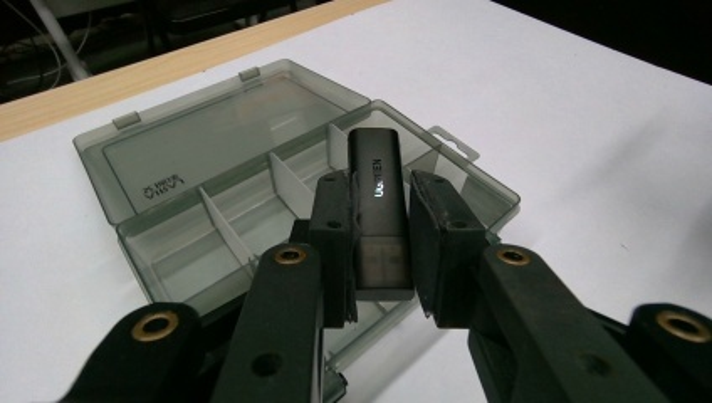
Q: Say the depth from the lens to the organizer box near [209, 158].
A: 0.280 m
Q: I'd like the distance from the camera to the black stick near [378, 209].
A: 0.098 m
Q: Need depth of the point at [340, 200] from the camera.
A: 0.090 m
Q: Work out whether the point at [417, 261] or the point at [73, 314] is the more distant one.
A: the point at [73, 314]
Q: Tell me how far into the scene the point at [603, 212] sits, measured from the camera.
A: 0.269 m
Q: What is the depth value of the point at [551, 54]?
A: 0.419 m
